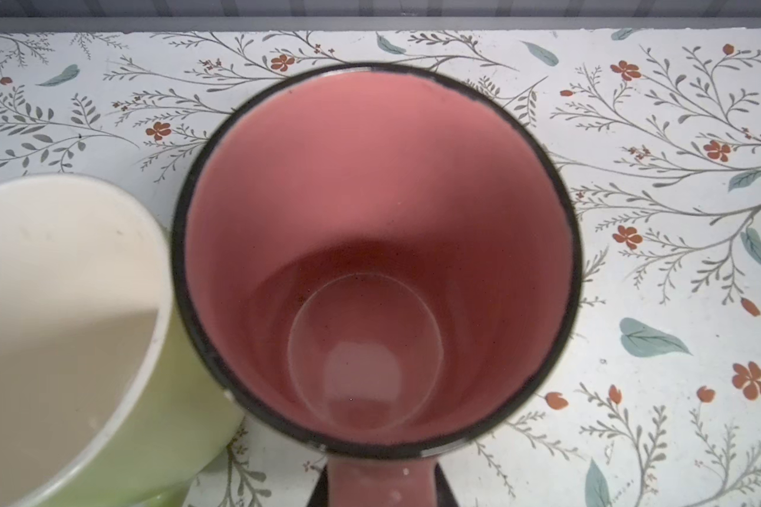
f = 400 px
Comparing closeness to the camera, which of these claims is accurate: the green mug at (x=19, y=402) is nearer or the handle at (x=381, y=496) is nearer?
the handle is nearer
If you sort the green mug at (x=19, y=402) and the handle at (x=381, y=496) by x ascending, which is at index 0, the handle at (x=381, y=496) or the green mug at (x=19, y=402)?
the green mug
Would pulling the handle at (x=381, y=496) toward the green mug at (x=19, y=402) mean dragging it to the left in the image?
yes
